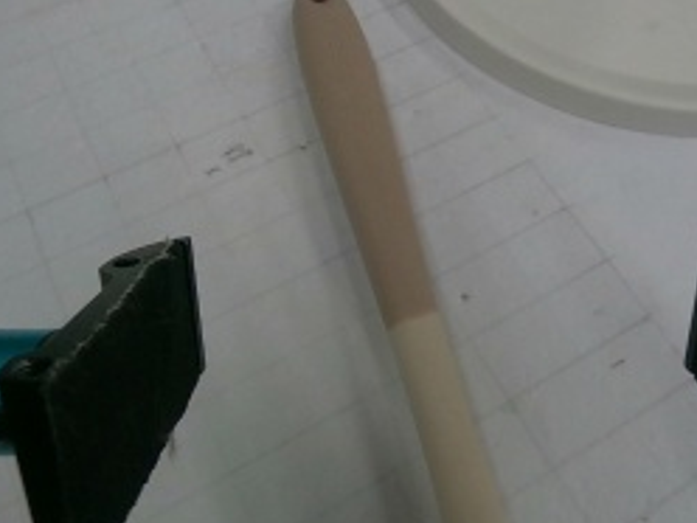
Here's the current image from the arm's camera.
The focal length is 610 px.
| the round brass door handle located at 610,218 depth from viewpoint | Not found. |
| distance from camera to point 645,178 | 18.6 centimetres. |
